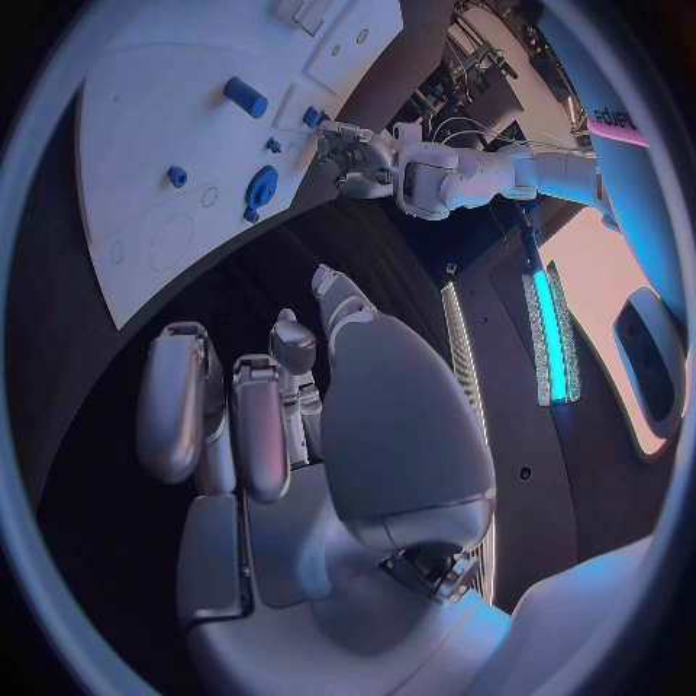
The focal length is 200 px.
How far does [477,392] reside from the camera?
1.471m

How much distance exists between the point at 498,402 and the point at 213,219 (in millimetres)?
1842

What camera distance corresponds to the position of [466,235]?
2.533 meters

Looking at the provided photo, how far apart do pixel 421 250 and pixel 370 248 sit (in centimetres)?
175.4

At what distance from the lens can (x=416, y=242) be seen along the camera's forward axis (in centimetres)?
279.6

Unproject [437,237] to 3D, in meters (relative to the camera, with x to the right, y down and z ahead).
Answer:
(1.484, -1.384, 2.682)

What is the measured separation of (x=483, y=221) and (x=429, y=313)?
1822 mm

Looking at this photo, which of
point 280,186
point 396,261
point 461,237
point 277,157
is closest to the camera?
point 277,157

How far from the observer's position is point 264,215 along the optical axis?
13.24 inches

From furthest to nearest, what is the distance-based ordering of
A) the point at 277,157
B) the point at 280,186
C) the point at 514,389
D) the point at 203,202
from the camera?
1. the point at 514,389
2. the point at 280,186
3. the point at 277,157
4. the point at 203,202

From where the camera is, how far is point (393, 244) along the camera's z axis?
7.218ft

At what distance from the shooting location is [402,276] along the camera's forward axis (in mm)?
1816

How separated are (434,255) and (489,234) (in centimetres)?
98.5

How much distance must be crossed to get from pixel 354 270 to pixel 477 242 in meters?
2.663

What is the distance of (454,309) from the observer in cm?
244.7

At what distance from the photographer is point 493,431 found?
1.171 m

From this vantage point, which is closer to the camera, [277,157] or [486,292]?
[277,157]

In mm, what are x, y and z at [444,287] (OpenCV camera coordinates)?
(1682, -787, 2926)

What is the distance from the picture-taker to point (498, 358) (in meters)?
1.462

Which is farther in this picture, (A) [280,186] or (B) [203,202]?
(A) [280,186]

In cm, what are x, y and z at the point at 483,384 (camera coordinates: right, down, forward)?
(125.7, 26.8, 147.1)

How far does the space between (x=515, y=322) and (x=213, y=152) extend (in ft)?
7.283

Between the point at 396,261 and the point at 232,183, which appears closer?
the point at 232,183
